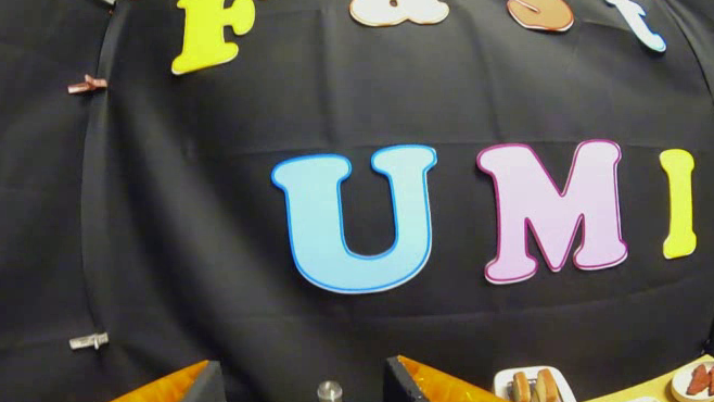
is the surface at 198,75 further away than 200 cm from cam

no

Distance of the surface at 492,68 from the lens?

68.2 cm

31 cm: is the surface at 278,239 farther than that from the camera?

yes

